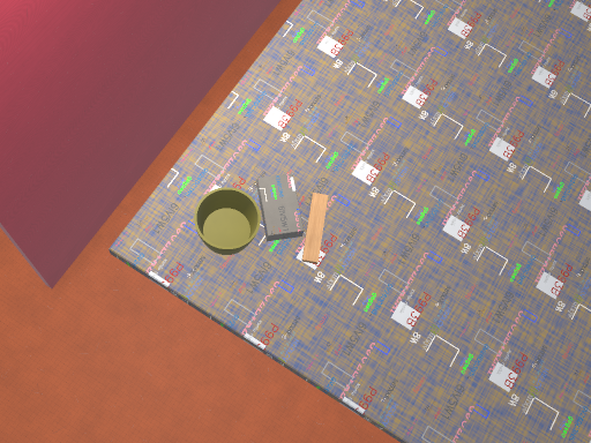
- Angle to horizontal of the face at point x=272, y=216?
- 0°
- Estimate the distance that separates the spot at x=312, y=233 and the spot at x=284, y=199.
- 7.2 cm
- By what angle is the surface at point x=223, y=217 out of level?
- 0°
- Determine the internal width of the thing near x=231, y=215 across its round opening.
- 9.4 cm
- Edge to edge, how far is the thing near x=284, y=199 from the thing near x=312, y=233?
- 0.6 cm
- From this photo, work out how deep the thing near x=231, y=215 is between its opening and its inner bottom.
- 5.7 cm
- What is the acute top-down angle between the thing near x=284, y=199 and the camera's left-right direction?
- 79°
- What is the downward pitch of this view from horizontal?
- 69°
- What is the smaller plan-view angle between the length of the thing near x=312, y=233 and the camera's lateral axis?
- 81°
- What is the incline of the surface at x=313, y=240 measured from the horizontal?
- 0°
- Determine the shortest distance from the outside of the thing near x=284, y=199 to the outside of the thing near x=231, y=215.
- 1.4 cm
